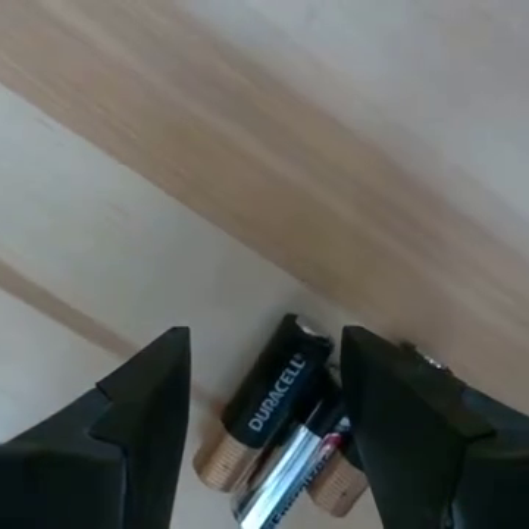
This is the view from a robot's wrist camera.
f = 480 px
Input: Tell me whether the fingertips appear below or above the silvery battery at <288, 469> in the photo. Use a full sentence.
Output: The fingertips appear above the silvery battery at <288, 469> in the photo.
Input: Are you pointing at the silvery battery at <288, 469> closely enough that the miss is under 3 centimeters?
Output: no
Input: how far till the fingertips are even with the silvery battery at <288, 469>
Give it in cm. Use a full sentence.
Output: To be level with the silvery battery at <288, 469>, the gripper must still advance 0.5 centimeters.
